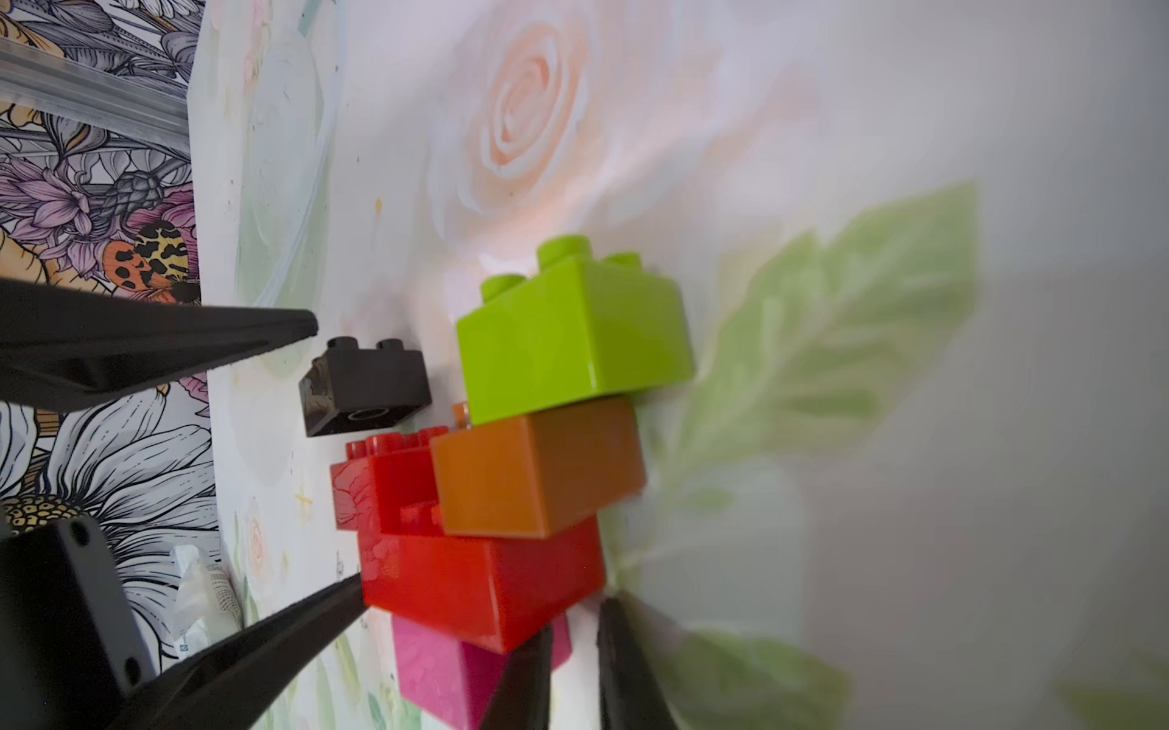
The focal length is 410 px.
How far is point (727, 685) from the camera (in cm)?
8.1
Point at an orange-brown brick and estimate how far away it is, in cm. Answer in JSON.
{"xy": [530, 472], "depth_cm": 7.8}
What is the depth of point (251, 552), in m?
0.36
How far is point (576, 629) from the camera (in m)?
0.11
